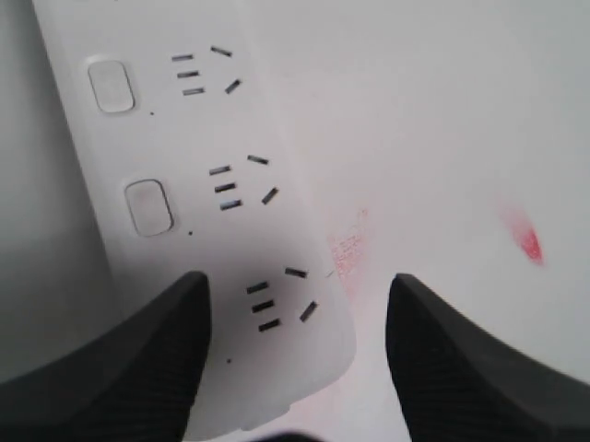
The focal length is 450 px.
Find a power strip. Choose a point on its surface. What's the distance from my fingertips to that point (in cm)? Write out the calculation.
Where the fingertips would meet: pixel (299, 330), depth ≈ 12.0 cm
Power strip: pixel (194, 189), depth ≈ 15.1 cm
Ahead = object depth - fingertip depth = 15.1 - 12.0 = 3.1 cm
Right of the fingertips ≈ -3.5 cm
Down from the fingertips ≈ -3.8 cm
Total distance = √(ahead² + right² + down²) = √(3.1² + (-3.5)² + (-3.8)²) = 6.0 cm
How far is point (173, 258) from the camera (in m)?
0.144
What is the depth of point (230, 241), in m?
0.151
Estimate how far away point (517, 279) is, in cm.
22.4
